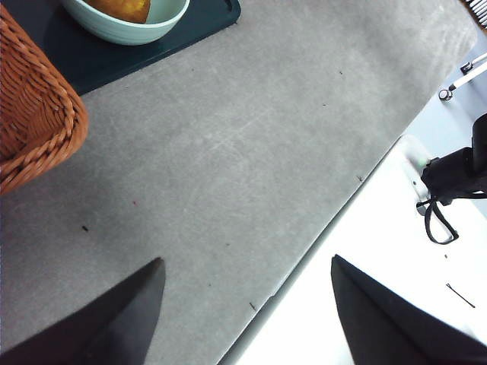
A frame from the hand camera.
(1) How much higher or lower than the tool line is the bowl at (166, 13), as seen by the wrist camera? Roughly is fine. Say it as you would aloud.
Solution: up eleven centimetres
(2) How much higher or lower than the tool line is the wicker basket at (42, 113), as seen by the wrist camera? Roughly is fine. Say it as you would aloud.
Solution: up three centimetres
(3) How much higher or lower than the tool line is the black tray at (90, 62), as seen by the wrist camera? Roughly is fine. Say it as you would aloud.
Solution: up six centimetres
